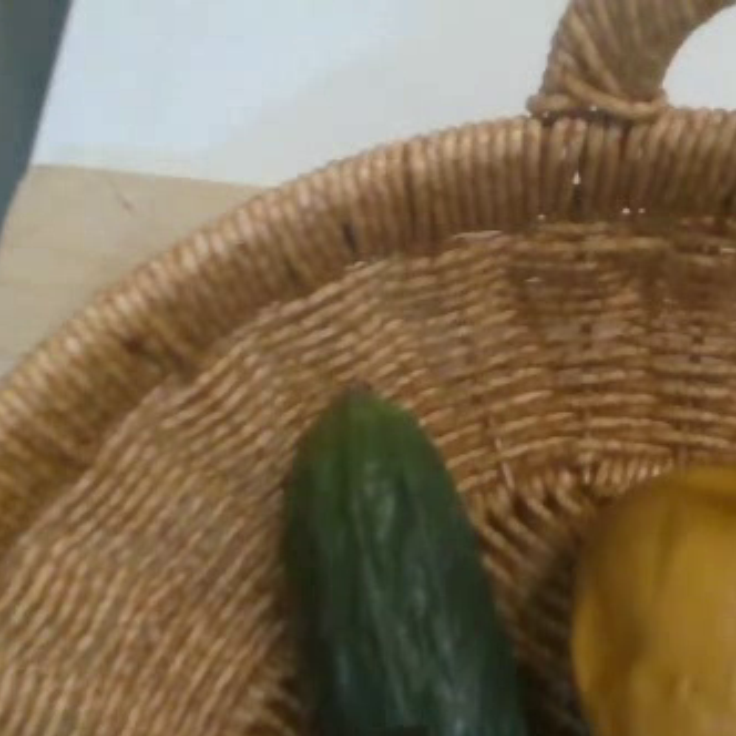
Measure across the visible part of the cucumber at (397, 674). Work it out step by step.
Physical size: about 3.8 cm
Opposite edges: (304, 699), (510, 645)
Size in pixels = sqrt((510 - 304)^2 + (699 - 645)^2) = 213 px
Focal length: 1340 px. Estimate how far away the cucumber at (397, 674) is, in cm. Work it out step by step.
Distance from the camera = focal length * physical size / size in pixels = 1340 * 3.8 / 213 = 23.9 cm
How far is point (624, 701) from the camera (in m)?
0.213
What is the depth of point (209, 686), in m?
0.269
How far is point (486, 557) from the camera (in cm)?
27.1
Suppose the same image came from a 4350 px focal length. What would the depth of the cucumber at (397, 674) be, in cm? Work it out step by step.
Distance from the camera = focal length * physical size / size in pixels = 4350 * 3.8 / 213 = 77.6 cm
